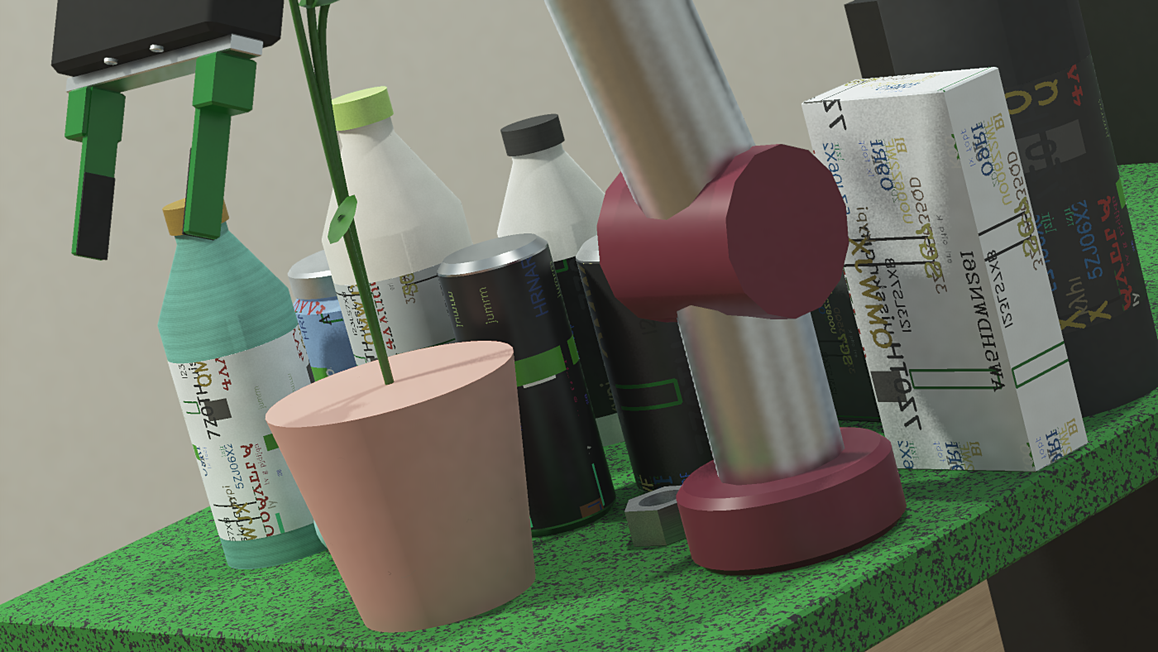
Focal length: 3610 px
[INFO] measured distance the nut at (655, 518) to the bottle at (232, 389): 0.24 metres.
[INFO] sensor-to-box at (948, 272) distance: 1.56 metres.
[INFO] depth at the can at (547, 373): 1.65 metres.
